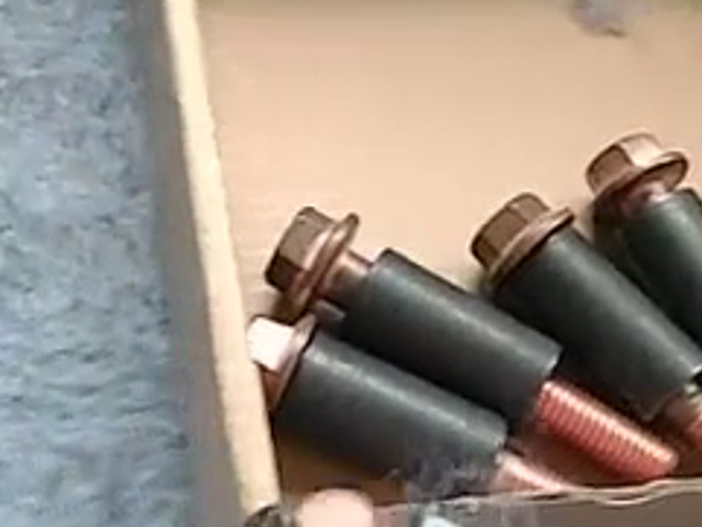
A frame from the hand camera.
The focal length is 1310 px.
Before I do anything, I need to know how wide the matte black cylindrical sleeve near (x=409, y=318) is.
About 1.5 centimeters, judging by the image.

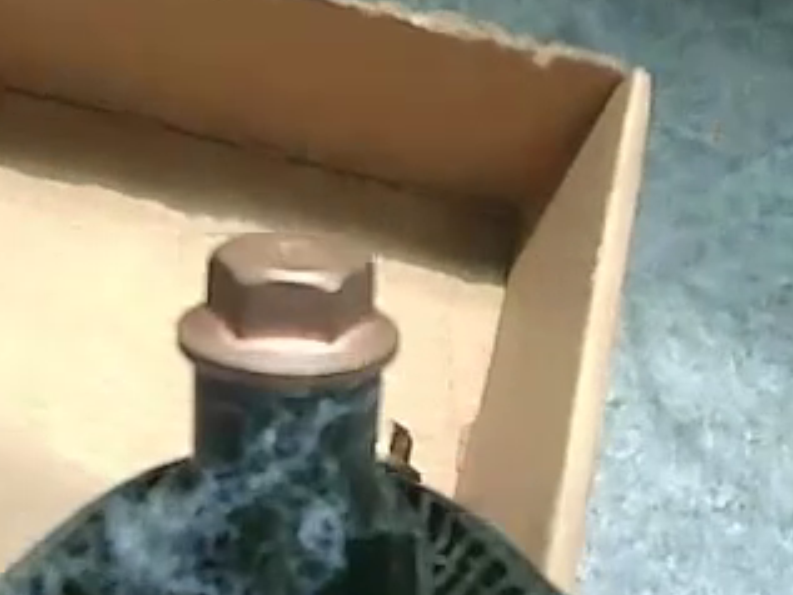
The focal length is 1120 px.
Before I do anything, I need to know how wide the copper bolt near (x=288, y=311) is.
About 1.7 centimeters, judging by the image.

